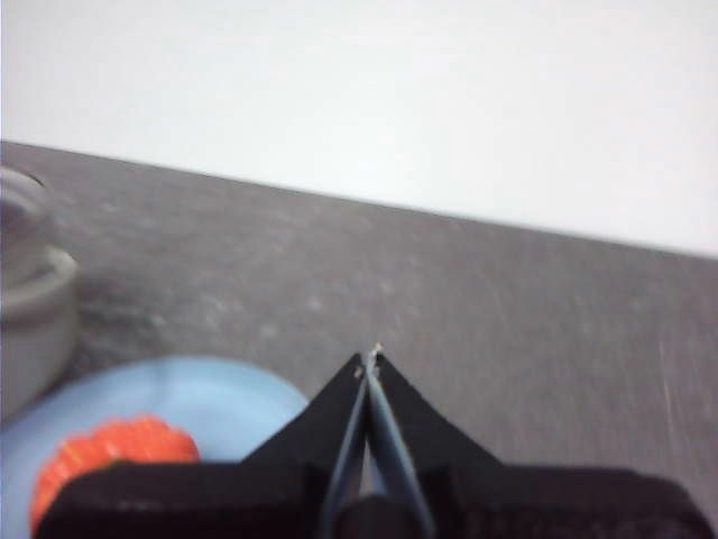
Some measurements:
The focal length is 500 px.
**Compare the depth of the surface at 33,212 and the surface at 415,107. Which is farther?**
The more distant is the surface at 415,107.

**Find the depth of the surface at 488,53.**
It's roughly 68.6 cm from the lens.

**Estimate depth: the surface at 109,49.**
It's roughly 81.1 cm from the lens.

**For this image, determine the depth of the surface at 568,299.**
56.5 cm or so.

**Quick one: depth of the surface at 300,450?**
It's about 8.1 cm away.

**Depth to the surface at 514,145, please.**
Looks like 72.7 cm.

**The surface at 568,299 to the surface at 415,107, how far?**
Roughly 35.6 cm in a straight line.

